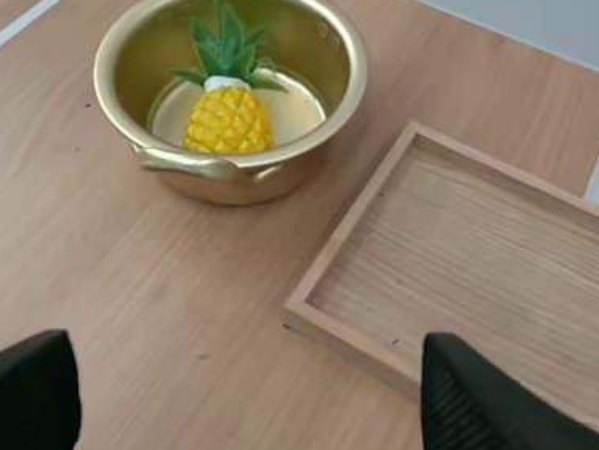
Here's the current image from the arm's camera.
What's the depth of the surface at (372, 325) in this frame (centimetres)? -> Roughly 35.3 cm.
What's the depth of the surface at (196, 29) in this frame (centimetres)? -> Roughly 42.4 cm.
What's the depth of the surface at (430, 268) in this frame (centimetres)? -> Roughly 37.3 cm.
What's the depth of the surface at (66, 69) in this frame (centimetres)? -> Roughly 46.7 cm.
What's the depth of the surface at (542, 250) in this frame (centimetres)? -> Roughly 37.9 cm.
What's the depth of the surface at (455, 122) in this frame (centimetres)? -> Roughly 44.6 cm.
